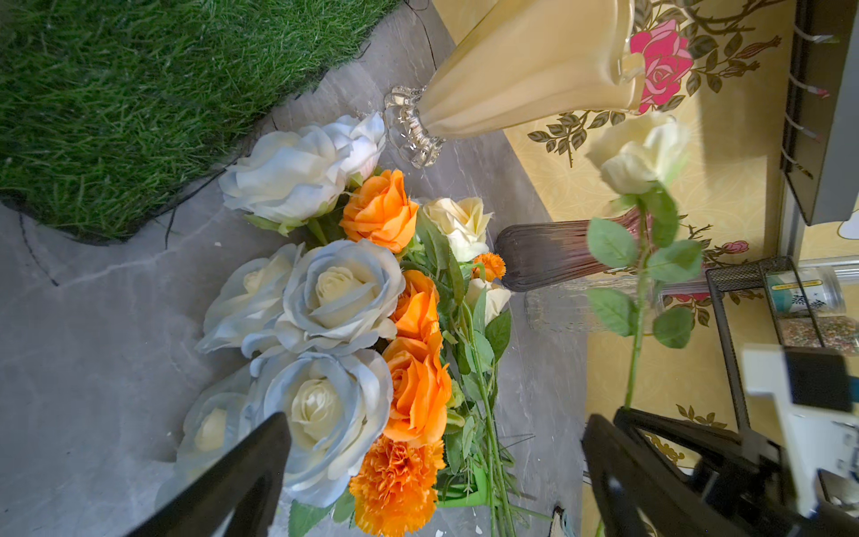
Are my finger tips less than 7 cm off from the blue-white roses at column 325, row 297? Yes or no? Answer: No.
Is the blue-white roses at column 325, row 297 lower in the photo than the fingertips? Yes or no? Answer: No.
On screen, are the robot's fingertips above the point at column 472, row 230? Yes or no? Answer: No.
